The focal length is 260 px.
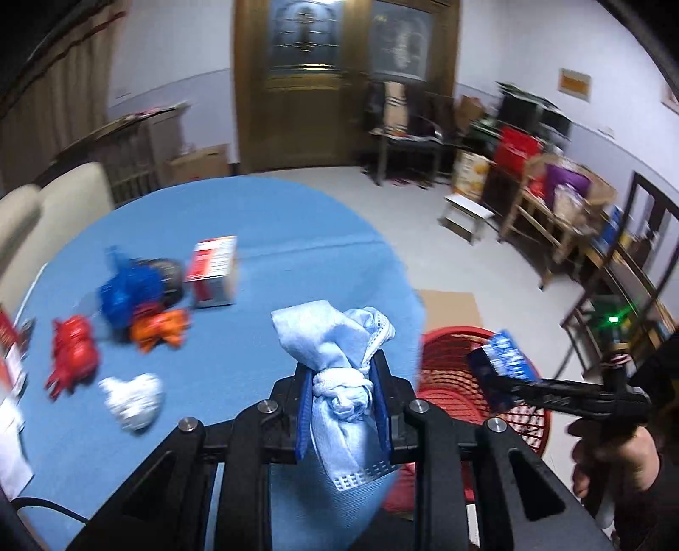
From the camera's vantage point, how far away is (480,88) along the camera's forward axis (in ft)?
6.30

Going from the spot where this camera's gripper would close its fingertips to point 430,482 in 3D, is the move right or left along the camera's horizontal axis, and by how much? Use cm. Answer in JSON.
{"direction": "right", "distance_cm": 2.1}

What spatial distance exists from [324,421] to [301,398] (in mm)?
21

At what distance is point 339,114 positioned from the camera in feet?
7.04

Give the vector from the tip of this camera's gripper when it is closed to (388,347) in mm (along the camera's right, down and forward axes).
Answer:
(52, 23, 129)

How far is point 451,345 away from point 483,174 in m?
2.16

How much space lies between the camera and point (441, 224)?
67.33 inches

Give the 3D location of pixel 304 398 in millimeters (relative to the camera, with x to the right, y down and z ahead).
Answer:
(-12, 39, 88)

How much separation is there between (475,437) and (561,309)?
1707 mm

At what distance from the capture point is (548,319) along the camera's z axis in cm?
109.6

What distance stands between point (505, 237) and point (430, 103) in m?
1.62

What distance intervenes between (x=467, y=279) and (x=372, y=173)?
1516mm

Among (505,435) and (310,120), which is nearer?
(505,435)

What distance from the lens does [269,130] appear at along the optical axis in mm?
2133

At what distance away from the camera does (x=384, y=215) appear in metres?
1.76

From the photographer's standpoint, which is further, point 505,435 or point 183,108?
point 183,108

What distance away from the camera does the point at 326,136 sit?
90.67 inches

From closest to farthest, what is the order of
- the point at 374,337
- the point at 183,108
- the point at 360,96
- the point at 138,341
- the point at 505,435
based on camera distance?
the point at 505,435 < the point at 374,337 < the point at 138,341 < the point at 183,108 < the point at 360,96

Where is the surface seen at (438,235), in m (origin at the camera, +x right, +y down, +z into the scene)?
(0.661, -0.369, 1.609)

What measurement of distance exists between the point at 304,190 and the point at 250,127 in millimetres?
2145

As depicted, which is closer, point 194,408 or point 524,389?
point 524,389

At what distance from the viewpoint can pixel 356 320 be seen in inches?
4.87

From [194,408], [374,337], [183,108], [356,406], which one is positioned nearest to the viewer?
[356,406]

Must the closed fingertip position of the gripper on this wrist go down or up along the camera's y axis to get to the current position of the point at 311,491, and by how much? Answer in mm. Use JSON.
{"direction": "down", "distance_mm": 122}

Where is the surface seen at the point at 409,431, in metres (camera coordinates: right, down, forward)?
(0.022, 0.043, 0.070)

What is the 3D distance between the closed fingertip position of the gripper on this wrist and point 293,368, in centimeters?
12.4

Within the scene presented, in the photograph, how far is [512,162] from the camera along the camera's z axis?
4.602 feet
